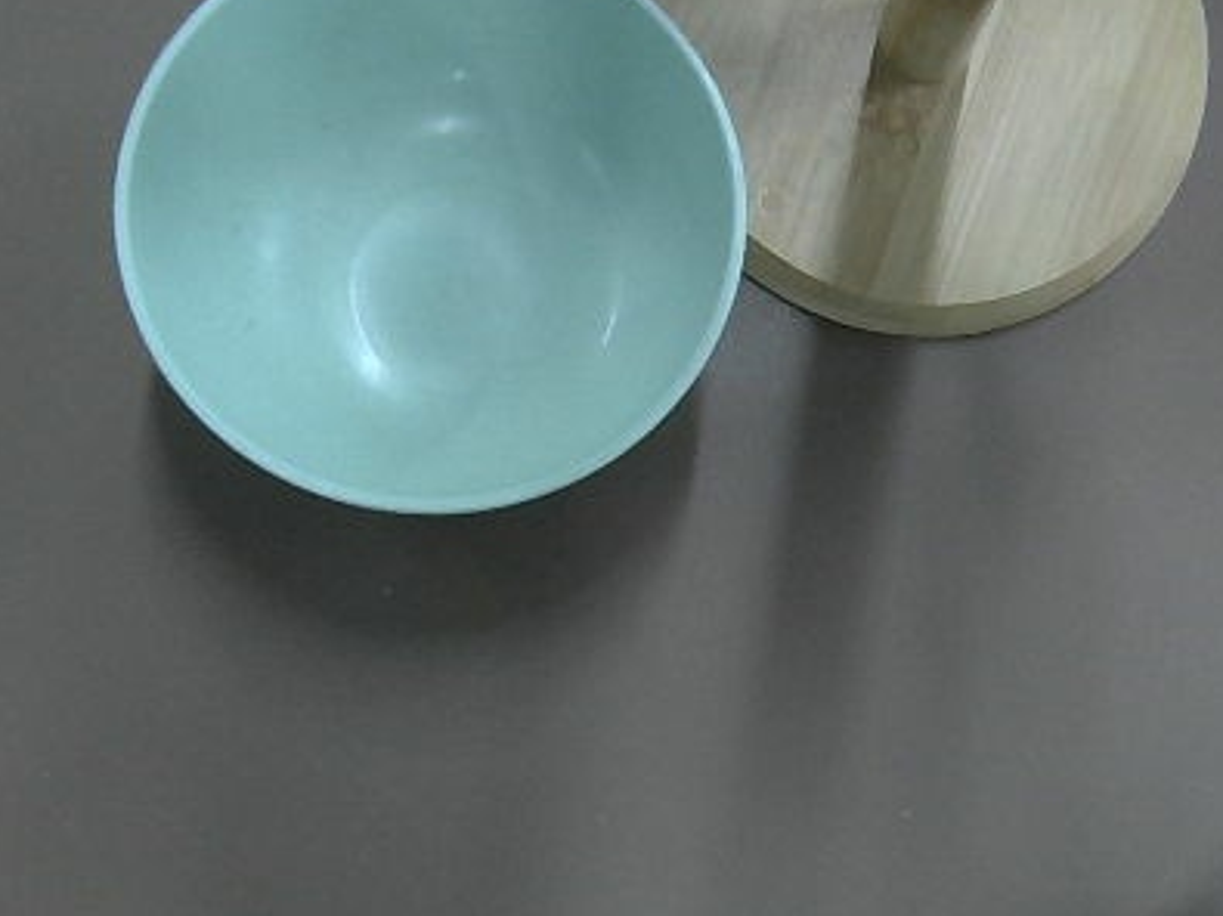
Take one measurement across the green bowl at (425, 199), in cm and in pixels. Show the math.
Actual size ≈ 13.5 cm
Edge pixels: (113, 215), (744, 215)
Size in the image = 744 - 113 = 631 px
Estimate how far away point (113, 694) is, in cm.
34.9
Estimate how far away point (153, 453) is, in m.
0.357
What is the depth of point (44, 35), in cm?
36.6
